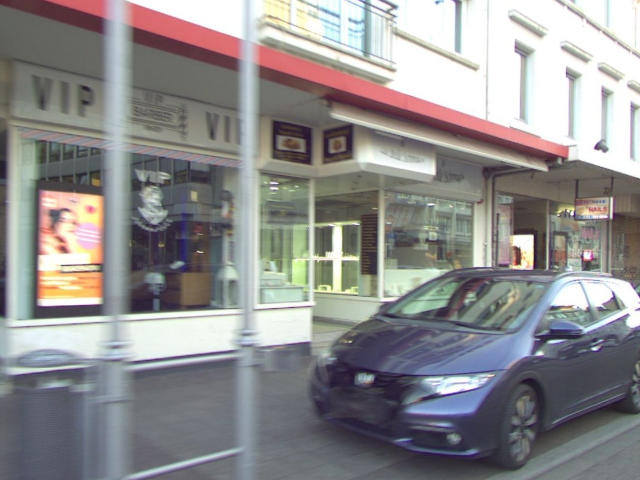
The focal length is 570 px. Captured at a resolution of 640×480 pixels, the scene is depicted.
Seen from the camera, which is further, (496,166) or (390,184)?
(496,166)

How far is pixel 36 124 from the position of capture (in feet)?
19.2

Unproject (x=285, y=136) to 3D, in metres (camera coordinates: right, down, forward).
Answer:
(-0.50, -1.40, 8.12)

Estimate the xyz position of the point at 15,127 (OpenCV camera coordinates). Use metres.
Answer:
(-3.15, -1.13, 5.71)

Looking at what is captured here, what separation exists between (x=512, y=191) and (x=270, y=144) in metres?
7.53

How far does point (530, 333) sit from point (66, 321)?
4.65 m

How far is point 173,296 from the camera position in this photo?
815 centimetres

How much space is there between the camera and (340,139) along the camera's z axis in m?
8.30

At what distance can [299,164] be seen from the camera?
27.3 feet

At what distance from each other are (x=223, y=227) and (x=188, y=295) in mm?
1070

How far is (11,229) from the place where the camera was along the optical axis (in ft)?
18.4

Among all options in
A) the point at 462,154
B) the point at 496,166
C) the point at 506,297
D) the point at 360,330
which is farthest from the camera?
the point at 496,166

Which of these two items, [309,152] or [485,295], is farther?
[309,152]

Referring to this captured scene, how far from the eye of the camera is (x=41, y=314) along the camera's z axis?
5.81m

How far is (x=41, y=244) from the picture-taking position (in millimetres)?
5846

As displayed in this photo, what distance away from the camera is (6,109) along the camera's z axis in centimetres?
555

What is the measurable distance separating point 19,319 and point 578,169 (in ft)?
38.0

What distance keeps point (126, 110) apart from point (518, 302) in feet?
18.2

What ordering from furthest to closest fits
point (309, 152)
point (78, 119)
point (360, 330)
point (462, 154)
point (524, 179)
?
point (524, 179)
point (462, 154)
point (309, 152)
point (78, 119)
point (360, 330)

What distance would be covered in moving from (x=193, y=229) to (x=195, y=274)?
728 mm

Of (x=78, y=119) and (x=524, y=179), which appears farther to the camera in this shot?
(x=524, y=179)

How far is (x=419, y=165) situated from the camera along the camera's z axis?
8.87 m

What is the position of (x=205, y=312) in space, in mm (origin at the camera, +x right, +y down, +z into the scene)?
(-1495, 906, 7315)
